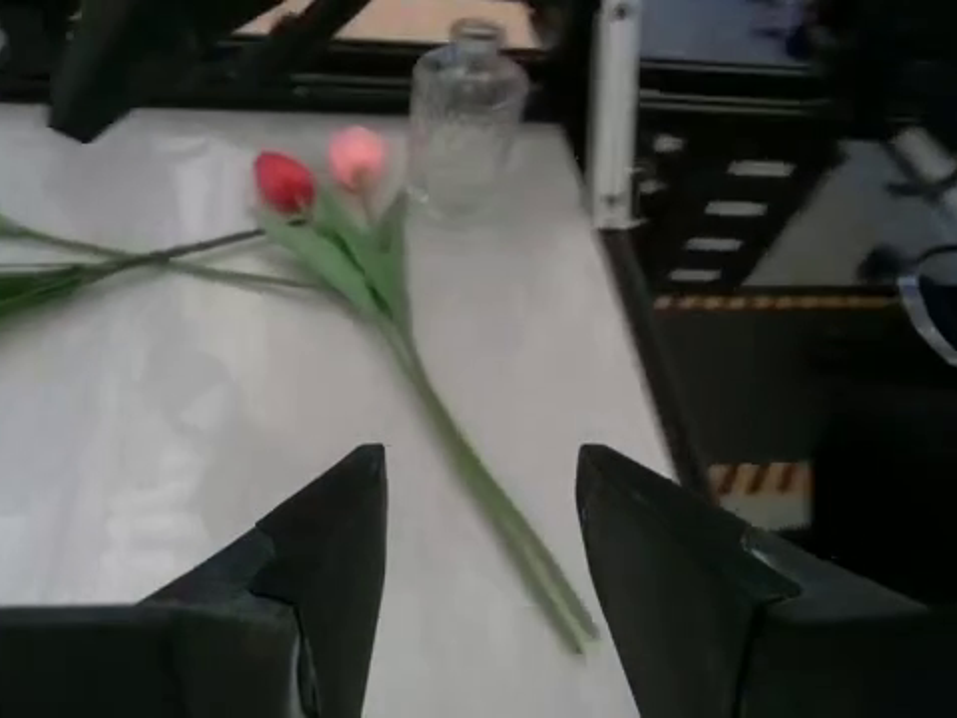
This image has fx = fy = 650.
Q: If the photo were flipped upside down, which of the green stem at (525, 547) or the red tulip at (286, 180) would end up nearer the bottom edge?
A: The red tulip.
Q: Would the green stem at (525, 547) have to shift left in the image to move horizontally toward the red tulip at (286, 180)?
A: Yes.
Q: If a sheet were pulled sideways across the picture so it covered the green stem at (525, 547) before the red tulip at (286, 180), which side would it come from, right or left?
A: Right.
